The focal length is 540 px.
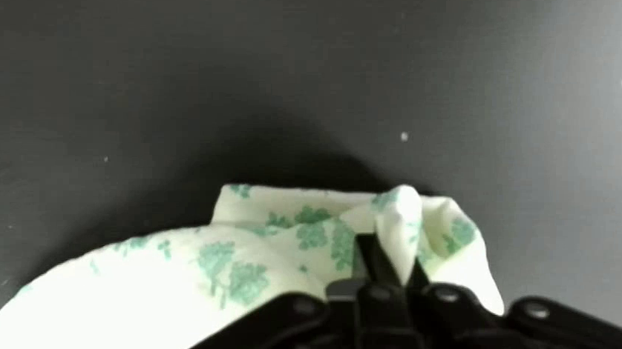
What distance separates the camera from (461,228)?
179 millimetres

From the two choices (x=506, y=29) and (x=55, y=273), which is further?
(x=55, y=273)

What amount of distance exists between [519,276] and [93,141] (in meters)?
0.17

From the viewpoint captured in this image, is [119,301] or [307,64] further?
[119,301]

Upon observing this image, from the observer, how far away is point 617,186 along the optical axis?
0.20 m

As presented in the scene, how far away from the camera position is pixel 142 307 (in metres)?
0.21

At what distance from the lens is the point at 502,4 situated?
177mm

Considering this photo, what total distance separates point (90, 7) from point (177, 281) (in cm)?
10.1

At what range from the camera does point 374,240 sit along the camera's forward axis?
160 millimetres

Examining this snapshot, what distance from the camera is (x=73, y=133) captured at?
204mm

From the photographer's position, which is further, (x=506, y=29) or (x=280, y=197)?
(x=280, y=197)

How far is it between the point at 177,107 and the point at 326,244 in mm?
73

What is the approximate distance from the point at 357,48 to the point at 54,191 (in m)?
0.13

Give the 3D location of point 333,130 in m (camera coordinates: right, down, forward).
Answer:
(0.008, -0.016, 0.196)

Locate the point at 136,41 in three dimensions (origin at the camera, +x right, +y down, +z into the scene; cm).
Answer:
(-6.0, -4.6, 18.9)

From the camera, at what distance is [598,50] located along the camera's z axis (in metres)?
0.18

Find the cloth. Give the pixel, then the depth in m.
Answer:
(246, 268), 0.189 m

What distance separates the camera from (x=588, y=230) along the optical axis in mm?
203
